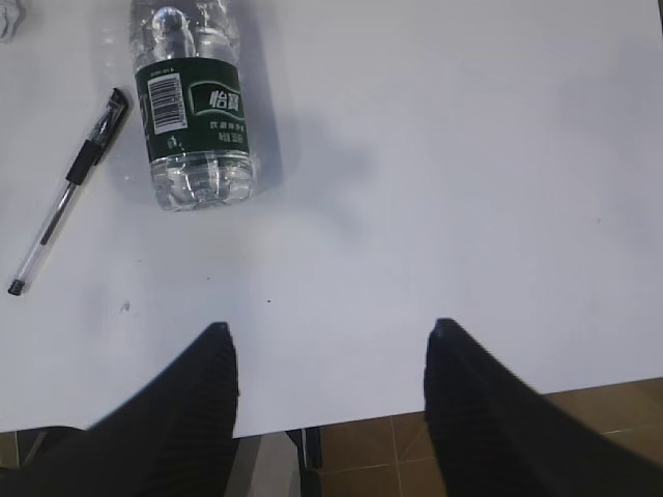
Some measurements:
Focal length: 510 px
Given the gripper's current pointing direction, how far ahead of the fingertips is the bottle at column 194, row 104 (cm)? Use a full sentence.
Along where the gripper points, the separation between its tips and the bottle at column 194, row 104 is 19.5 cm.
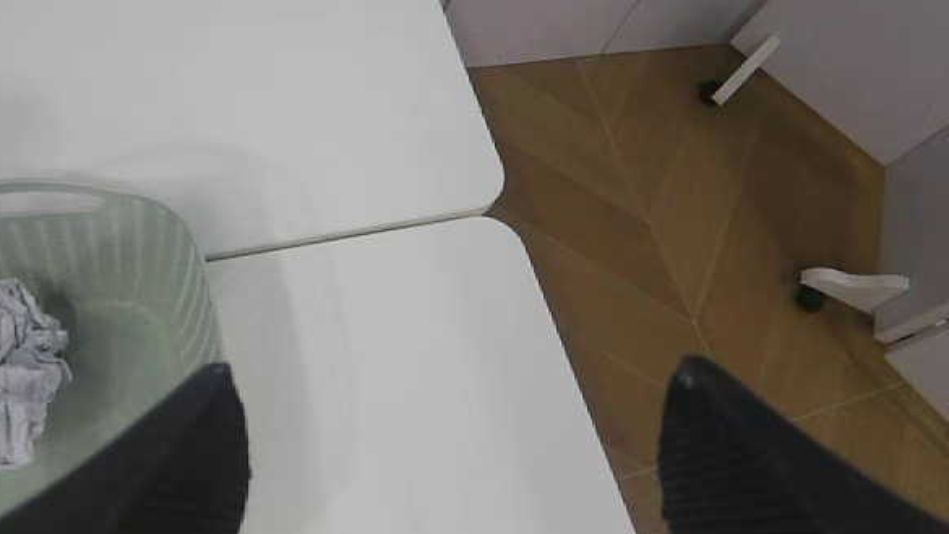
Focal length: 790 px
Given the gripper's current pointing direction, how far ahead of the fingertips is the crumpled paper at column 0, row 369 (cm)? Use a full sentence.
Along where the gripper points, the separation between its tips and the crumpled paper at column 0, row 369 is 20.3 cm.
